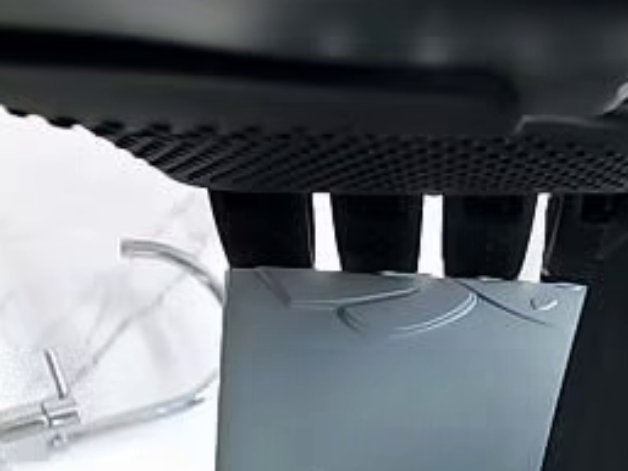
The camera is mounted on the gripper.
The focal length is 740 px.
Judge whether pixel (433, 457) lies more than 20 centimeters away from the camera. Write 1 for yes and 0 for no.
0

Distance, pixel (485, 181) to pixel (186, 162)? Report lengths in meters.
Around 0.036 meters.

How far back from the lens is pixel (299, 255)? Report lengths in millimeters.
Around 126 millimeters.

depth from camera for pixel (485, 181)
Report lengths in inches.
Around 3.5 inches.

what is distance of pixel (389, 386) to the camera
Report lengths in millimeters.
Around 114 millimeters.

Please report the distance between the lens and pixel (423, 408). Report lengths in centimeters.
Around 11.1 centimeters.

